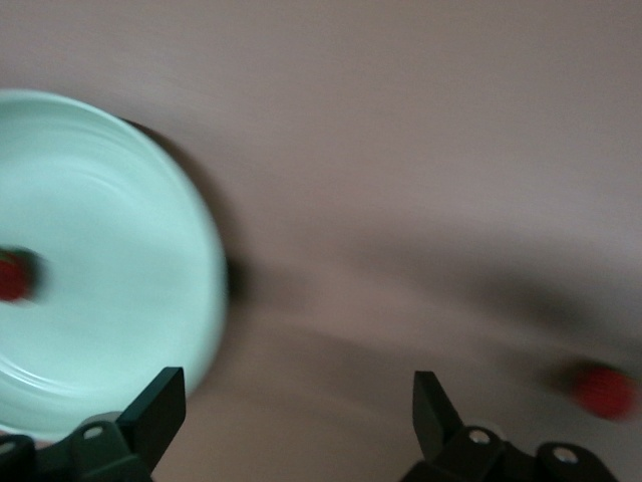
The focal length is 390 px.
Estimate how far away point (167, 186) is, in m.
0.220
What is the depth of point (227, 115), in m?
0.222
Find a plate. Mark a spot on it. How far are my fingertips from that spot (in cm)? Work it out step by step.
Where the fingertips would meet: at (299, 392), depth ≈ 16.4 cm
Plate: at (111, 251), depth ≈ 23.1 cm
Forward = object depth - fingertip depth = 23.1 - 16.4 = 6.7 cm
Right of the fingertips ≈ -11.7 cm
Down from the fingertips ≈ -5.9 cm
Total distance = √(forward² + right² + down²) = √(6.7² + (-11.7)² + (-5.9)²) = 14.7 cm
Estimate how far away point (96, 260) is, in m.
0.232
